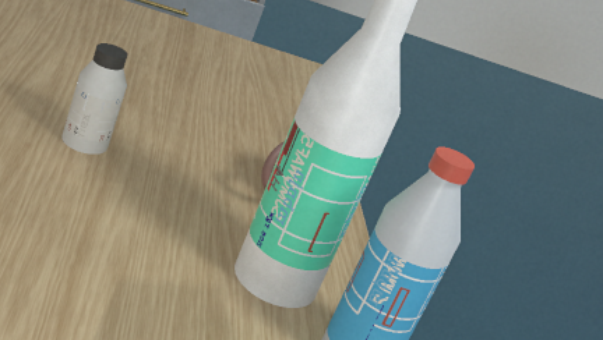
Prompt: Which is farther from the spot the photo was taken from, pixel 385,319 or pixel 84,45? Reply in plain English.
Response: Pixel 84,45 lies farther out.

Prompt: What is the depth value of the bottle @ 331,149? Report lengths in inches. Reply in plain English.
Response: Approximately 25.9 inches.

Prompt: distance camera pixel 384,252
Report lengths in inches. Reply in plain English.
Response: Roughly 25.0 inches from the viewpoint.

